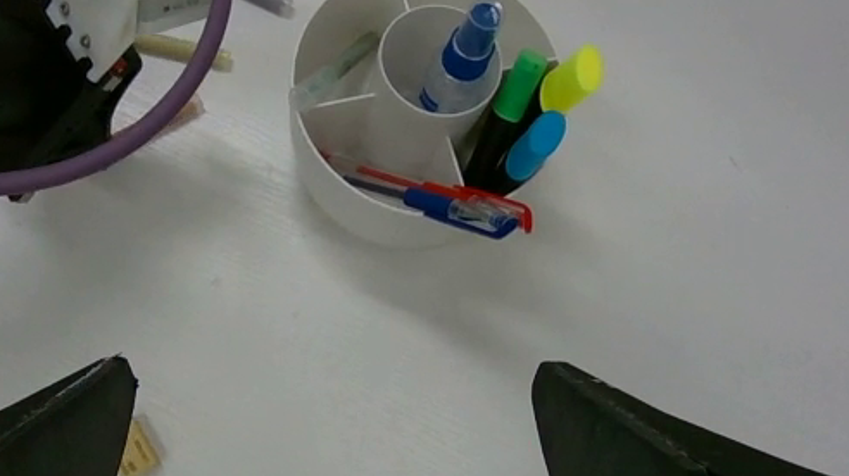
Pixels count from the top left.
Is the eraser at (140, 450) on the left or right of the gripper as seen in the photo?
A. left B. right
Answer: A.
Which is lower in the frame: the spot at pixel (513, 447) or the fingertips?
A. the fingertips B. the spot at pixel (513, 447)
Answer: B.
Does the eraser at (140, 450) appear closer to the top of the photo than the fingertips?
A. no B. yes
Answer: A.
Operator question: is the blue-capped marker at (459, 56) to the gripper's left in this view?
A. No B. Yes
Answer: A.
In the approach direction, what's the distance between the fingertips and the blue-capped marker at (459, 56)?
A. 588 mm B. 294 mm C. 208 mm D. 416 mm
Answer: C.
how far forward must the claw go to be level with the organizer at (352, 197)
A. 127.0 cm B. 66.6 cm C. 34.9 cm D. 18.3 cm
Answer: D.
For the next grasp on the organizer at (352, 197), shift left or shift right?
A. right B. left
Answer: A.
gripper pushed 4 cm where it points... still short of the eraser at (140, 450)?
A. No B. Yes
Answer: B.
